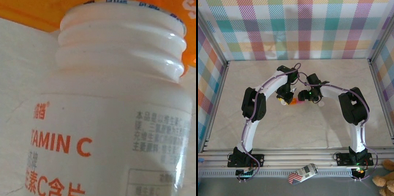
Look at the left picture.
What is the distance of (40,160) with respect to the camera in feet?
0.239

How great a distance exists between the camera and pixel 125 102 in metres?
0.068

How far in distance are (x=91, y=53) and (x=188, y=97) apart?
0.028m

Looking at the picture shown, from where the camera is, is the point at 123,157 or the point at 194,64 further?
the point at 194,64

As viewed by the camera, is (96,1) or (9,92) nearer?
(96,1)

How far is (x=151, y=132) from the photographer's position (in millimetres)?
69

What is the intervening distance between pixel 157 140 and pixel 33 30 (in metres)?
0.074

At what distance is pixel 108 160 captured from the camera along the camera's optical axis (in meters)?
0.067

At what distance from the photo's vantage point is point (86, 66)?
73 mm

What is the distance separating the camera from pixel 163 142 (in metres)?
0.071

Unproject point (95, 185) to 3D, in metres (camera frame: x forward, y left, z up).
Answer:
(0.066, 0.001, -0.020)

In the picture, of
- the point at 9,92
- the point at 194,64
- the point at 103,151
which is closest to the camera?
the point at 103,151

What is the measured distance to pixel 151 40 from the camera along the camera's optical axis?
0.074m

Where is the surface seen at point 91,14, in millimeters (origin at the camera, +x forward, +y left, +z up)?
(75, 2, 21)

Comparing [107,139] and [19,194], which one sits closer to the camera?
[107,139]

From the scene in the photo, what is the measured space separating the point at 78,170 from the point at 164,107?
0.026 m

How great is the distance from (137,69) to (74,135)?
0.073 ft

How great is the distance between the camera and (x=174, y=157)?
0.073m

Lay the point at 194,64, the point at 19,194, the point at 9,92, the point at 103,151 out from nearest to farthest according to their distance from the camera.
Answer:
the point at 103,151 < the point at 194,64 < the point at 9,92 < the point at 19,194

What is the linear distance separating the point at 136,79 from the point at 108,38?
0.013 m

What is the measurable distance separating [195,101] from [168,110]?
0.070 m

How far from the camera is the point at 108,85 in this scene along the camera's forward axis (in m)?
0.069

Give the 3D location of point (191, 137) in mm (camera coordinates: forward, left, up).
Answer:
(147, -48, -21)
